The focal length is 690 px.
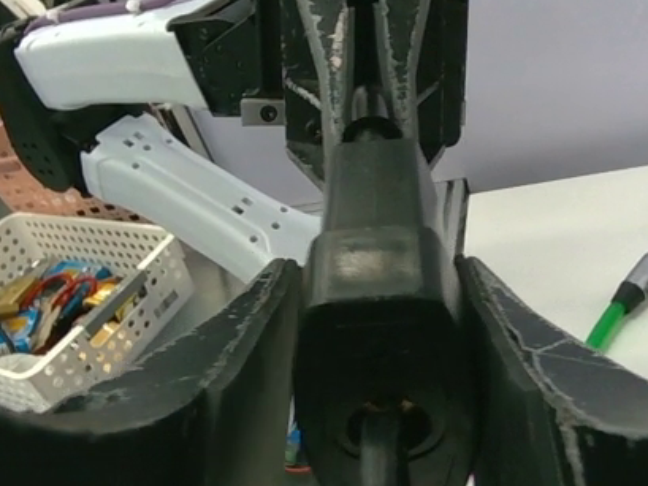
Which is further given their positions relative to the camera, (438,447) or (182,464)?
(438,447)

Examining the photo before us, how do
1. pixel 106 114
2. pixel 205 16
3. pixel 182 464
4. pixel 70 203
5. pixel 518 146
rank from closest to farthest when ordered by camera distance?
pixel 182 464 → pixel 205 16 → pixel 106 114 → pixel 518 146 → pixel 70 203

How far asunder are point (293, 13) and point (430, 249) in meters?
0.129

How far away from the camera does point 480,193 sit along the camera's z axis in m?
0.737

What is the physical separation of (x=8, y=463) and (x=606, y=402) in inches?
2.17

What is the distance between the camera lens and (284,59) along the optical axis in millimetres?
221

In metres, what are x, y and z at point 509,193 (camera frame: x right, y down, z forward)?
(0.199, -0.053, 0.719)

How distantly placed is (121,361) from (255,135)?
11.56 inches

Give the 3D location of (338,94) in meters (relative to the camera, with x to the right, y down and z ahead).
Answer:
(0.004, -0.038, 0.173)

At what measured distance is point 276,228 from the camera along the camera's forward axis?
487mm

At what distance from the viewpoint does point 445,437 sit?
0.360 feet

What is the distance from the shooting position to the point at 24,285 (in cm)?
84.0

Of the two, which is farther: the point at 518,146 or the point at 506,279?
the point at 518,146

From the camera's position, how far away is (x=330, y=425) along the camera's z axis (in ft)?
0.366

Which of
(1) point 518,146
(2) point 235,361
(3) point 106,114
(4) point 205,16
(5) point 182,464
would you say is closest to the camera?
(5) point 182,464

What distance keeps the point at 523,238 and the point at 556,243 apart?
3.5cm

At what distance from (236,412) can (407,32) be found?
0.422 feet

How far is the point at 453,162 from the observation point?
767 mm

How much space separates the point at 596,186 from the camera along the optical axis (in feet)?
2.205

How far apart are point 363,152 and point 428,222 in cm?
2.7

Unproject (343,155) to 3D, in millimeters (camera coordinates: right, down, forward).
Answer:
(4, -18, 140)

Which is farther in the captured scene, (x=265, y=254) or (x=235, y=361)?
(x=265, y=254)

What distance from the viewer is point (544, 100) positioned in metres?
0.696
